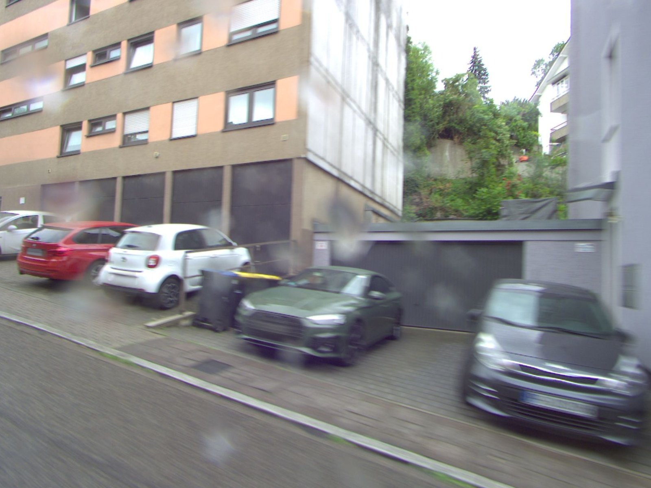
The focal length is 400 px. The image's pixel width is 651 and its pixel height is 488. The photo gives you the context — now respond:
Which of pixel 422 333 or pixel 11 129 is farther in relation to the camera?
pixel 11 129

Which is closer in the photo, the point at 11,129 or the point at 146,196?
the point at 146,196

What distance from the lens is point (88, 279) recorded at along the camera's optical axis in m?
8.69

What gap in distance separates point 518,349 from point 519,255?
6.04m

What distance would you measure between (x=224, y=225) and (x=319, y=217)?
291cm

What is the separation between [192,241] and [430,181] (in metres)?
21.2

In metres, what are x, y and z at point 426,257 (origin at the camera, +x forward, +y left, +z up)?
(10.58, -2.63, -0.33)

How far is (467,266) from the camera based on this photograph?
10.2m

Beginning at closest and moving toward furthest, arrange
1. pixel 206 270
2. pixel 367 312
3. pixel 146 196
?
pixel 367 312 → pixel 206 270 → pixel 146 196

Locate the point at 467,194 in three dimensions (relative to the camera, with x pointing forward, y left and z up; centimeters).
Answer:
(2524, -873, 295)

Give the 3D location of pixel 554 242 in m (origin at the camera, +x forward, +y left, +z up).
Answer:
(9.35, -5.18, 0.03)

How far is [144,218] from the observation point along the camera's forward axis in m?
13.8

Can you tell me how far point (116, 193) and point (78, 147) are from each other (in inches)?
222

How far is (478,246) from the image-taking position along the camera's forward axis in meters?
10.1

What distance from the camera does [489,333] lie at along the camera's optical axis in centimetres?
471

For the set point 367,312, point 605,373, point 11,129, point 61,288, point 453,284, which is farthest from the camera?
point 11,129

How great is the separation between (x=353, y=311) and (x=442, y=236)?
5.30 meters

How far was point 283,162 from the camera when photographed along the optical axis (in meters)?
11.6

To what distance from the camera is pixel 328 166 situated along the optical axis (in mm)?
12538

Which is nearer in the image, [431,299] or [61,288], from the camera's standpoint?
[61,288]

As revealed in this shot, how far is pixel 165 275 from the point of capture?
7.48m

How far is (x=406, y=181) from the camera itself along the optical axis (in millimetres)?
23609

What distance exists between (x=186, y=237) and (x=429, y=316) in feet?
20.6
